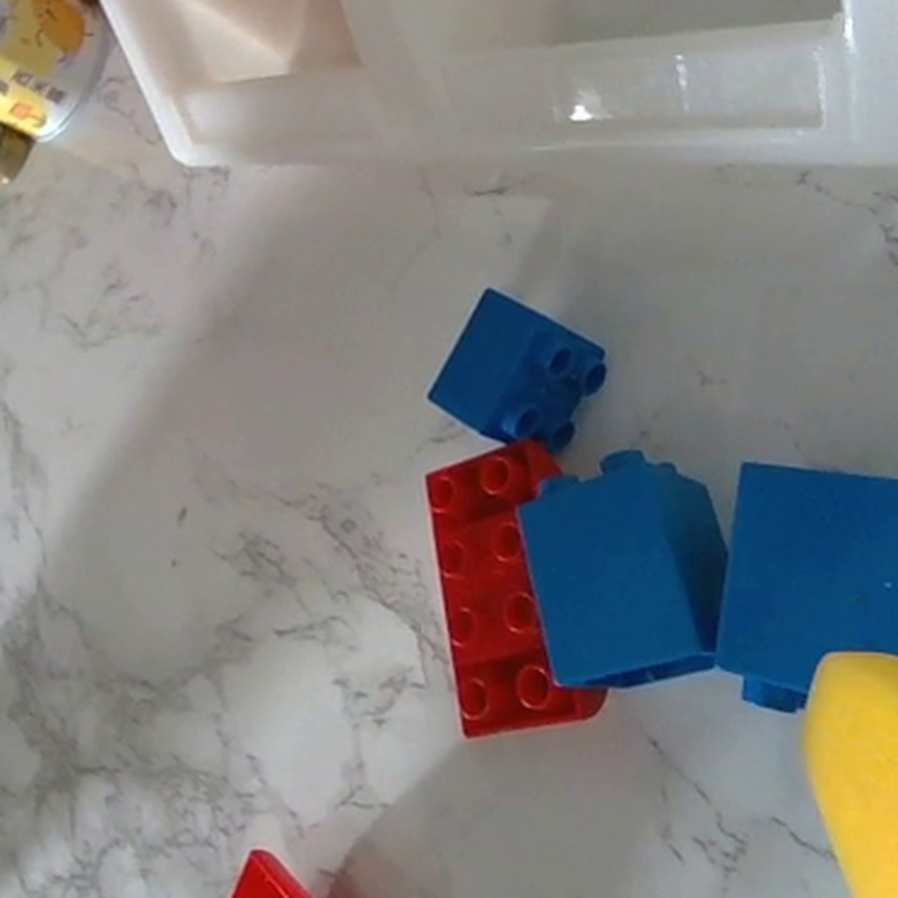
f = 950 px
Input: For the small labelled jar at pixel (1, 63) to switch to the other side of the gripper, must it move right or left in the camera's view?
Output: right
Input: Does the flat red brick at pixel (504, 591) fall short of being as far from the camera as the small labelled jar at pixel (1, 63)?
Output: yes
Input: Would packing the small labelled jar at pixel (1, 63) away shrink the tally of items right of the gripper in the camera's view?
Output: no
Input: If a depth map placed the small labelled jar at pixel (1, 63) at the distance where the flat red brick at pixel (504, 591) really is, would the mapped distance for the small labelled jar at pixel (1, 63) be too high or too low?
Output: too low
